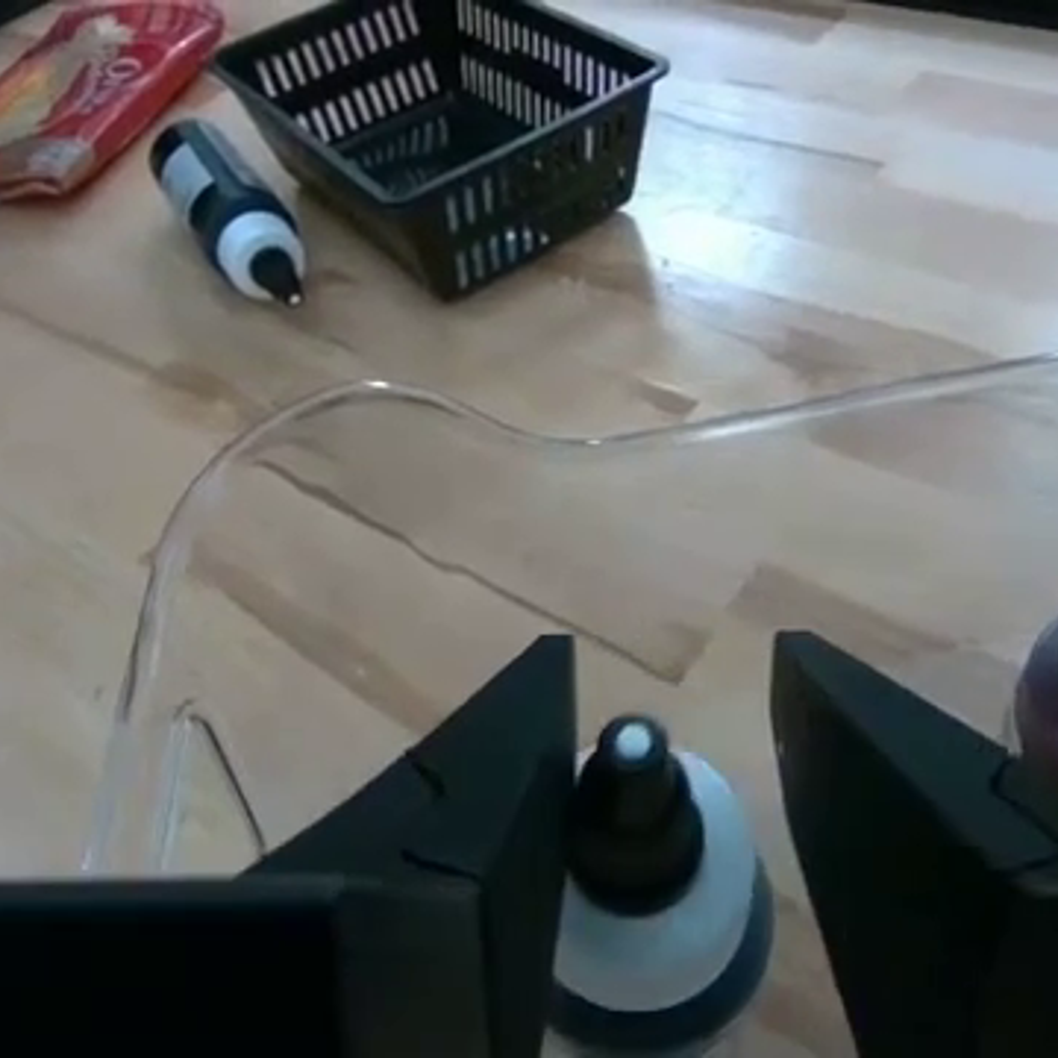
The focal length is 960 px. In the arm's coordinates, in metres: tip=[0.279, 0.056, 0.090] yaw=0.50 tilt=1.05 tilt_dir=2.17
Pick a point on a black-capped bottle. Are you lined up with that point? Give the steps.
Black-capped bottle: at (650, 880)
Going straight down, the gripper lands at: (747, 956)
Offset right in the image ≈ -0.005 m
Offset up in the image ≈ -0.024 m (measured parallel to the ground, though from here the point appears above the landing spot)
Image right, in the arm's axes = (cos(yaw), sin(yaw)) = (cos(0.50), sin(0.50)) = (0.878, 0.479)
Image up, in the arm's axes = (-sin(yaw), cos(yaw)) = (-0.479, 0.878)
Move = offset right × image right + offset up × image up = -0.005 × (0.878, 0.479) + (-0.024) × (-0.479, 0.878) = (0.007, -0.023) m
Target = tip + move = (0.279, 0.056) + (0.007, -0.023) = (0.286, 0.033) m
Length of the move = √(0.007² + (-0.023)²) = 0.024 m
Lined up (within 0.02 m)? 0.024 ≥ 0.02, so no
